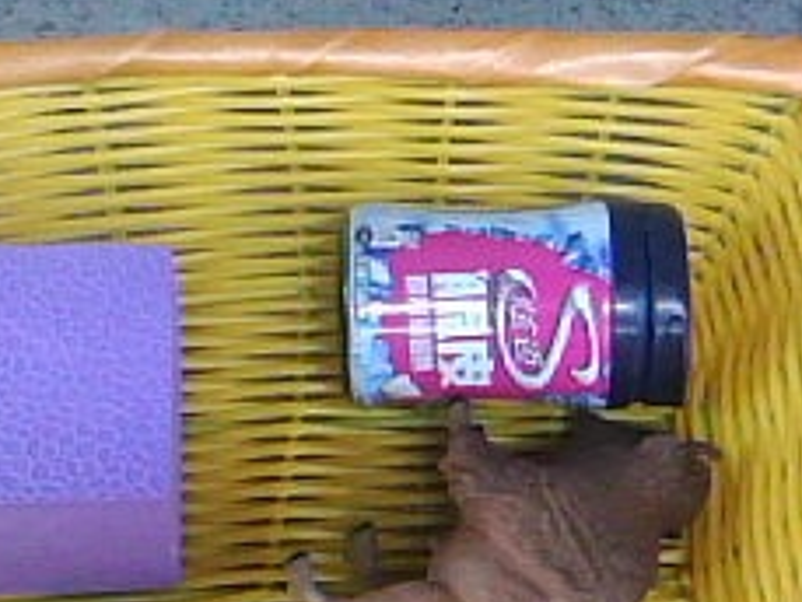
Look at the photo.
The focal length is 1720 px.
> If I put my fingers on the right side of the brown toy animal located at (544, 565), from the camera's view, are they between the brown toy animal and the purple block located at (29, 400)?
no
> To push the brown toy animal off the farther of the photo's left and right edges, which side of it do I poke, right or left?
right
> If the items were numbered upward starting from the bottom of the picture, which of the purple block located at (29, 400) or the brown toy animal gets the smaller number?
the brown toy animal
